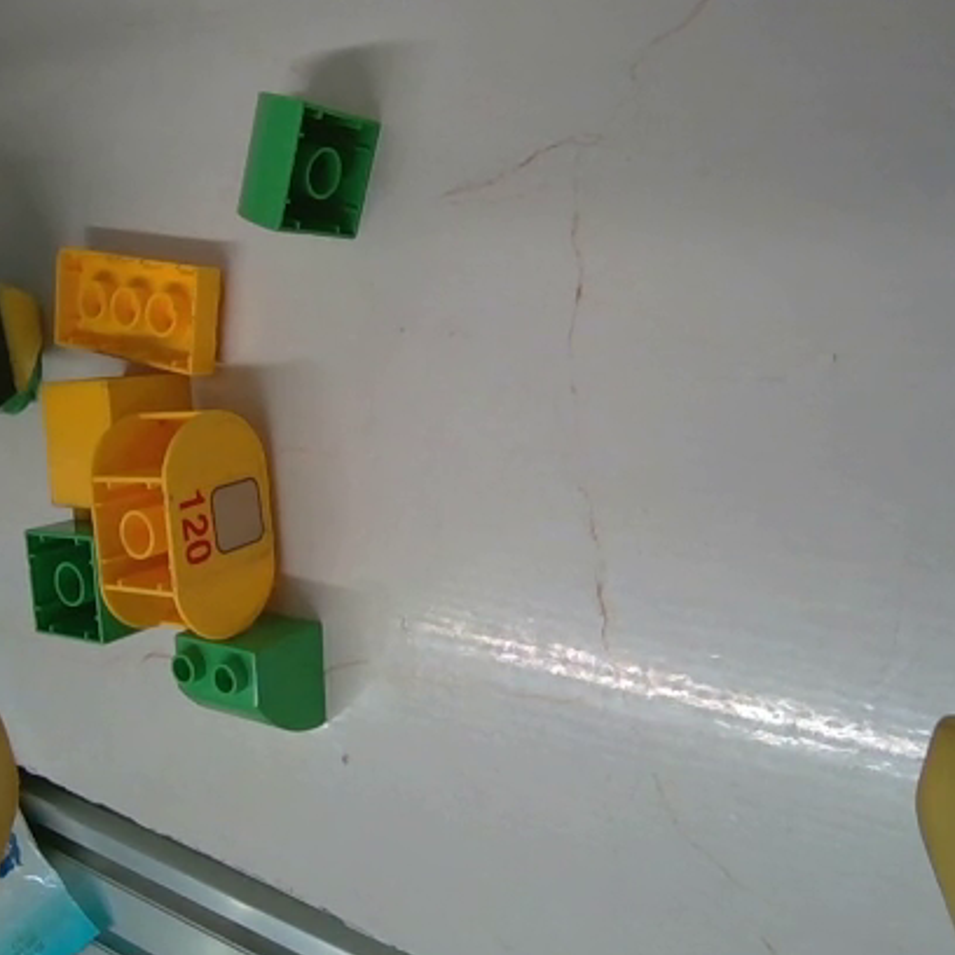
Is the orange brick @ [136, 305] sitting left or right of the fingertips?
left

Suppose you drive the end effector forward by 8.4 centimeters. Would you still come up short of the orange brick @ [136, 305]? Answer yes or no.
yes

